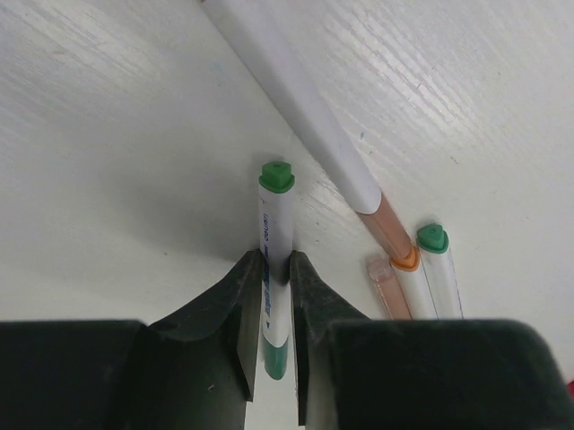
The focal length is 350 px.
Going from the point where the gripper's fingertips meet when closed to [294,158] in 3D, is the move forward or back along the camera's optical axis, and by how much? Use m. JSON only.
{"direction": "back", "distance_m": 0.025}

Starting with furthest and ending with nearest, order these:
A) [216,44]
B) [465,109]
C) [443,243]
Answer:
[443,243], [465,109], [216,44]

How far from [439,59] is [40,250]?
158 mm

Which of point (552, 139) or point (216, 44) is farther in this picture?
point (552, 139)

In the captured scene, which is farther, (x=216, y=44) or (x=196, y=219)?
(x=196, y=219)

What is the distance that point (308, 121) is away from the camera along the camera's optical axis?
0.379ft

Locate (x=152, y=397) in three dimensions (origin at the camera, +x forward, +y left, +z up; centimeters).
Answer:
(4.2, 1.6, -2.1)

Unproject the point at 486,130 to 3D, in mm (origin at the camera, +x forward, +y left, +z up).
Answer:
(128, -72, 33)

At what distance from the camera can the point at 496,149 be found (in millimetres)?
133

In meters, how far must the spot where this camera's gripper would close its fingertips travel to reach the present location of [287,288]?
0.016

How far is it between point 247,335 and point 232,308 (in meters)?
0.018

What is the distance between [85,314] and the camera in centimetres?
15.5

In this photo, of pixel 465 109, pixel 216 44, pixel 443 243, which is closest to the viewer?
pixel 216 44

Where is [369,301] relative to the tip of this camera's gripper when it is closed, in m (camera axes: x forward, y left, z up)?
(0.022, -0.045, -0.024)

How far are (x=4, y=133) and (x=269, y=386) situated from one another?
176mm

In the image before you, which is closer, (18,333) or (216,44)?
(18,333)

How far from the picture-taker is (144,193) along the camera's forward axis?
0.412ft

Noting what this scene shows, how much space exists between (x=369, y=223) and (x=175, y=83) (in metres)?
0.085

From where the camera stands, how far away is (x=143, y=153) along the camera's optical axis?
117 mm

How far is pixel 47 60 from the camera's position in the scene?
9.8 cm

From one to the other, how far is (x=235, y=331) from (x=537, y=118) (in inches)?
5.13

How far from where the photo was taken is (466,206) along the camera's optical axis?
0.481 ft

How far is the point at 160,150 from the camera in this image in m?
0.117

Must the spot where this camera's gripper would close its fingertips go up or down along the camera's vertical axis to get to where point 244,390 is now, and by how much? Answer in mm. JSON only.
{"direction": "down", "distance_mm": 29}

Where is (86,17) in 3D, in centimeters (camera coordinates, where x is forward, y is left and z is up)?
(9.4, 5.5, 5.5)

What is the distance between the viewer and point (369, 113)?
0.390 ft

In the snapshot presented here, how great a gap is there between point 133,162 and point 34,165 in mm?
31
